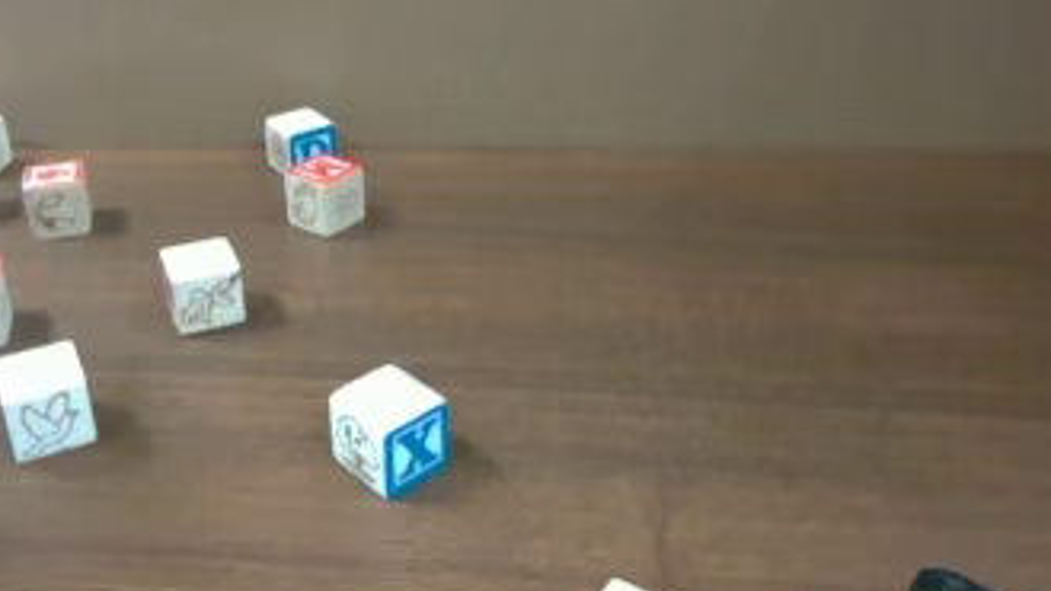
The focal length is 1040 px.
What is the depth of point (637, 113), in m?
0.60
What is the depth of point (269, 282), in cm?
48.4
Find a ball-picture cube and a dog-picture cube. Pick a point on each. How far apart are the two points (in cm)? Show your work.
Ball-picture cube: at (39, 378), depth ≈ 37.3 cm
Dog-picture cube: at (388, 413), depth ≈ 34.6 cm
Offset across the image ≈ 12.6 cm
Depth offset = 37.3 - 34.6 = 2.7 cm
Total distance = sqrt(offset across the image^2 + depth offset^2) = sqrt(12.6^2 + 2.7^2) = 12.9 cm
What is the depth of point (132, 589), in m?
0.32
